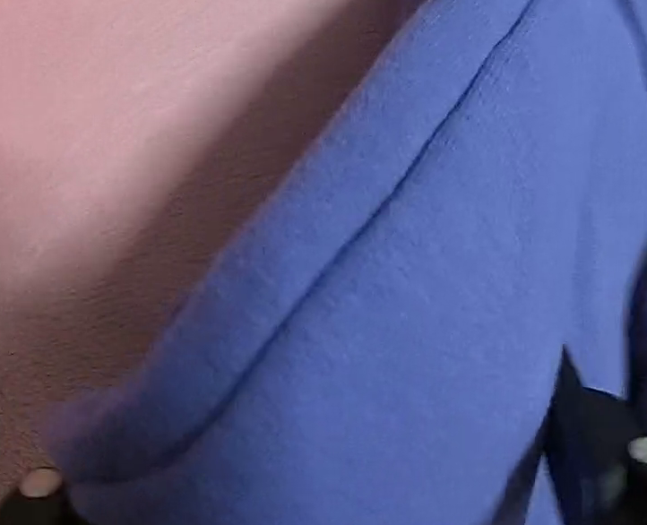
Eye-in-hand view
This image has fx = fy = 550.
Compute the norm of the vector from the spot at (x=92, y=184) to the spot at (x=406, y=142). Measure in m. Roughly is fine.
Around 0.08 meters
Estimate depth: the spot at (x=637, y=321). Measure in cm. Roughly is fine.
Around 16 centimeters
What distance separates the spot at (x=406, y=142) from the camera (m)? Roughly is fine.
Around 0.09 meters
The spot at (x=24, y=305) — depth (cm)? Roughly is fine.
Around 11 centimeters
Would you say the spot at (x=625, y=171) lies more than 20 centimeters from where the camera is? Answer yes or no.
No
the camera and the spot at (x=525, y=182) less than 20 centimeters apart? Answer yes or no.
Yes
